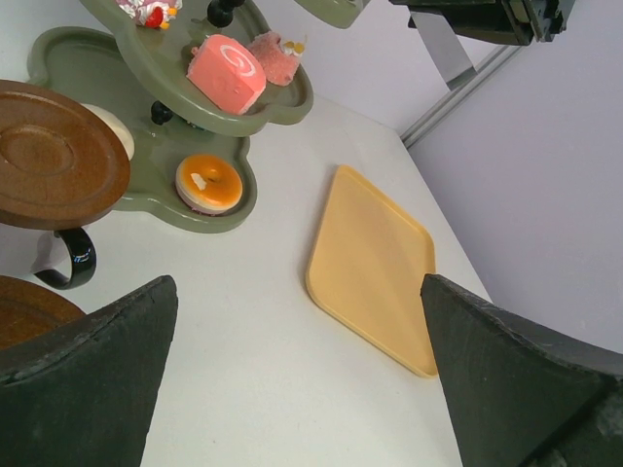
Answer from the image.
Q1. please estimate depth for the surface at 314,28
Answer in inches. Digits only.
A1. 27.4

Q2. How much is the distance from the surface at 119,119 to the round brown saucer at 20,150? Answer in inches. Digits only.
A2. 6.3

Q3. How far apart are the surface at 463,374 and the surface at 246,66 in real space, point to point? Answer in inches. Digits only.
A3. 11.8

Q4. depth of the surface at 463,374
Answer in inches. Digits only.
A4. 4.5

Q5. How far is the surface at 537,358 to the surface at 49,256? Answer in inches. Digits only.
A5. 11.6

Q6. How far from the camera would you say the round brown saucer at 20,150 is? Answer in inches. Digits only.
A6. 9.6

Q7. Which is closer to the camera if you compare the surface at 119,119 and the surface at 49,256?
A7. surface at 49,256

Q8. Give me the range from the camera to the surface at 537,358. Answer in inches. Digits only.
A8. 3.1

